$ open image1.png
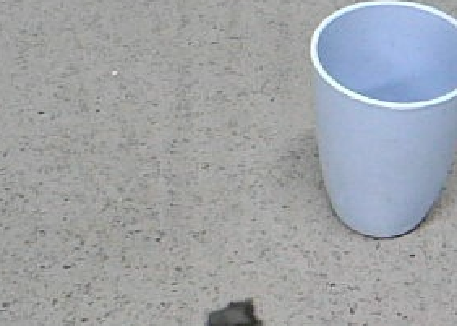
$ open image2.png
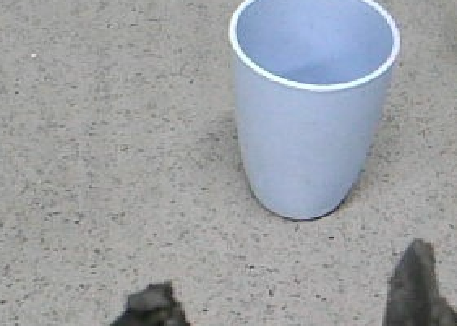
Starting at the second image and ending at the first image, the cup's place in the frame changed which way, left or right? Right.
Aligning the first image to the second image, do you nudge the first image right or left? Left.
